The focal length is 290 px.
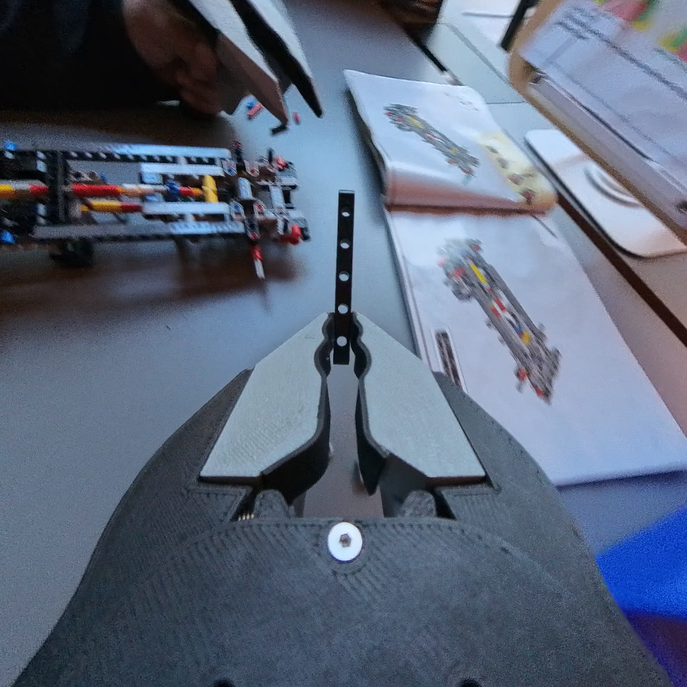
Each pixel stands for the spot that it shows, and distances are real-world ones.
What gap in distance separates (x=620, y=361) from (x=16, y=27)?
1.851ft

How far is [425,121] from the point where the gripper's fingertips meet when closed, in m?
0.346

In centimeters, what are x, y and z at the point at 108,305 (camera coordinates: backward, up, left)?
(-20.3, 2.7, 16.5)

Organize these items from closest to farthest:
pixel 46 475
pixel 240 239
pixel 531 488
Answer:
pixel 531 488, pixel 46 475, pixel 240 239

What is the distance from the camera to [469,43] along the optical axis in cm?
51.6

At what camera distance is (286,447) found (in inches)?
2.75

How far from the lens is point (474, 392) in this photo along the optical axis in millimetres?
212

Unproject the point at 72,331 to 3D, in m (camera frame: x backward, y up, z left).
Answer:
(-0.192, 0.008, 0.180)

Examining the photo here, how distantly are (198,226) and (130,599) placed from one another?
0.668 ft

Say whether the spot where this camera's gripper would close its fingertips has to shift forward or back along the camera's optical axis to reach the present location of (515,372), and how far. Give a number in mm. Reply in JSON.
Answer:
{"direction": "forward", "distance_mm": 72}

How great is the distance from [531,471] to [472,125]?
0.452 metres

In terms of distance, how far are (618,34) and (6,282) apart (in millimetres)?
548

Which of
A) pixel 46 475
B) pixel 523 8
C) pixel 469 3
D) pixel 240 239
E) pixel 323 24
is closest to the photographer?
pixel 46 475

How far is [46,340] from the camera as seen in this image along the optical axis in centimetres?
18.7

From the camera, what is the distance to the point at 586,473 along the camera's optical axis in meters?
0.198

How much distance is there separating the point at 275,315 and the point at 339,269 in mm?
94

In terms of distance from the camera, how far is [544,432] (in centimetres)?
20.7

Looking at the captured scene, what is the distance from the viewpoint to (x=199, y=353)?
0.651 feet

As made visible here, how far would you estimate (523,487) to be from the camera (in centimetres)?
6.2

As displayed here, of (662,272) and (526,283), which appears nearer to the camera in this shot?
(526,283)

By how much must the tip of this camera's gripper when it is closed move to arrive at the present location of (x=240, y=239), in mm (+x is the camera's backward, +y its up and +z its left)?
(-94, 75, 88)

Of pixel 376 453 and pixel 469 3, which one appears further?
pixel 469 3

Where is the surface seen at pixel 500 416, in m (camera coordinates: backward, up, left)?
(-0.207, -0.052, -0.113)

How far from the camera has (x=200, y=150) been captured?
21.2 cm

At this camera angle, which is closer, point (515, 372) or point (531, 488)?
point (531, 488)

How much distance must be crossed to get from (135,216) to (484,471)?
0.991 ft

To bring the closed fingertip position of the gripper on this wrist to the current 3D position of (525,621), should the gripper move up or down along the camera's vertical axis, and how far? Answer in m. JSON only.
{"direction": "down", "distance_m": 0.054}
